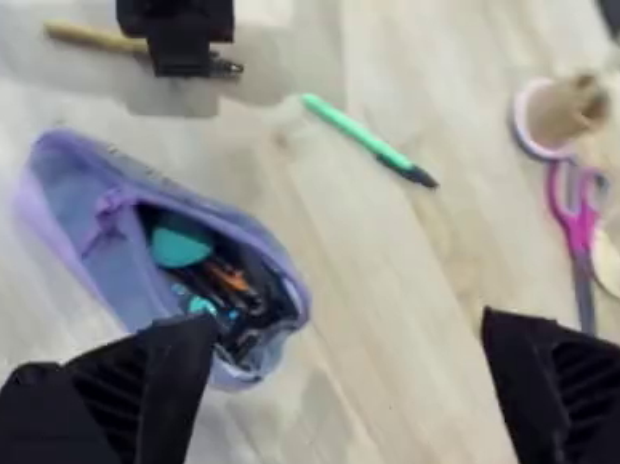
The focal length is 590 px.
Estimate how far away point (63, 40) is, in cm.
43.6
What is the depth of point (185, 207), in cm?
36.8
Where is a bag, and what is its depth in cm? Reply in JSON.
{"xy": [172, 256], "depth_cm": 40.9}
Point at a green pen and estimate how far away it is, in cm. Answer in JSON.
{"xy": [390, 157], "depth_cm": 52.1}
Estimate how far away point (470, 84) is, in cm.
56.9
